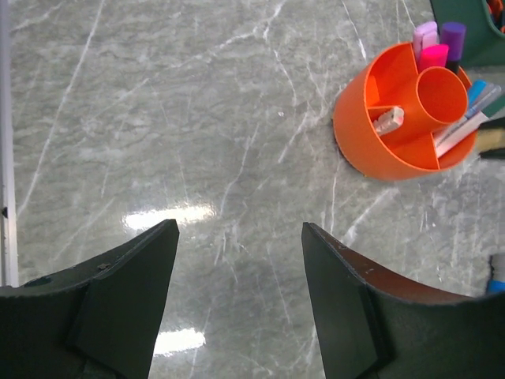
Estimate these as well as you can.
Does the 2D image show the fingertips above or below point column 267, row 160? below
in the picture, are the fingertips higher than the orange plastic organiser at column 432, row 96 no
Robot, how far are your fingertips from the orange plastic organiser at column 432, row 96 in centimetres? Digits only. 31.1
